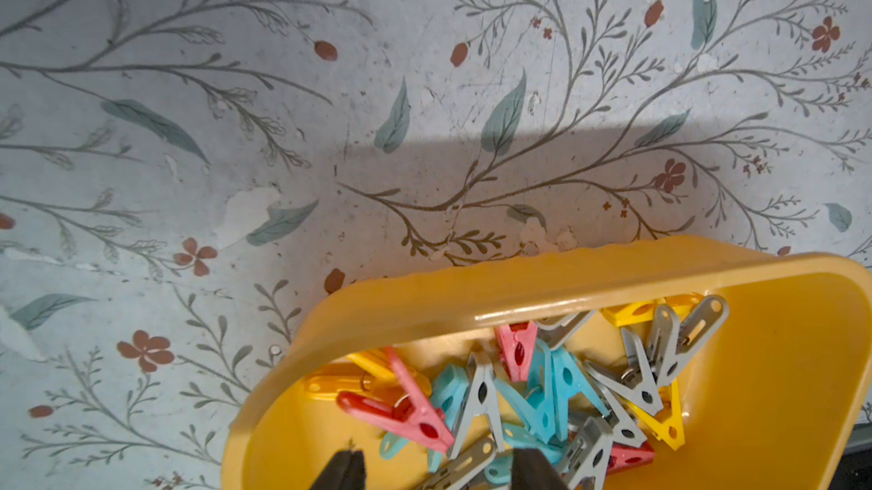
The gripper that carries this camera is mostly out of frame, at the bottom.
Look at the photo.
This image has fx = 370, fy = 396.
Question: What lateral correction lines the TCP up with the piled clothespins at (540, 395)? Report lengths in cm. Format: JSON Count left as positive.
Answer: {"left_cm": -4.7}

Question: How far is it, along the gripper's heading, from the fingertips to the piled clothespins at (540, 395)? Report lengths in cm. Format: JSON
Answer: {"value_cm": 7.8}

